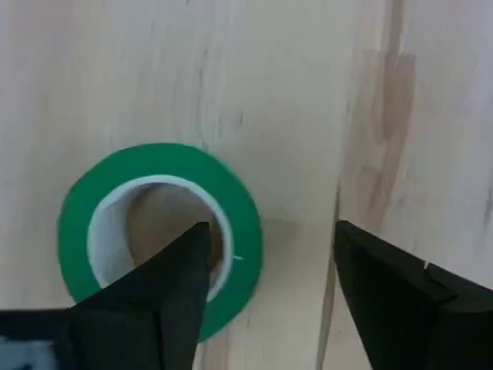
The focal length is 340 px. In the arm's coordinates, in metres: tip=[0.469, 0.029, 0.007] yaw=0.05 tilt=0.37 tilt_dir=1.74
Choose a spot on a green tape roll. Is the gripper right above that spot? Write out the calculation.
Green tape roll: at (240, 242)
Spot straight below the gripper: (279, 236)
Offset right in the image ~ -0.013 m
Offset up in the image ~ 0.002 m
Image right, in the arm's axes = (cos(yaw), sin(yaw)) = (cos(0.05), sin(0.05)) = (0.999, 0.050)
Image up, in the arm's axes = (-sin(yaw), cos(yaw)) = (-0.050, 0.999)
Move = offset right * image right + offset up * image up = -0.013 * (0.999, 0.050) + 0.002 * (-0.050, 0.999) = (-0.013, 0.001) m
New position = tip + move = (0.469, 0.029) + (-0.013, 0.001) = (0.456, 0.030) m
Length of the move = sqrt((-0.013)**2 + 0.001**2) = 0.013 m
Lined up (within 0.02 m)? 0.013 < 0.02, so yes
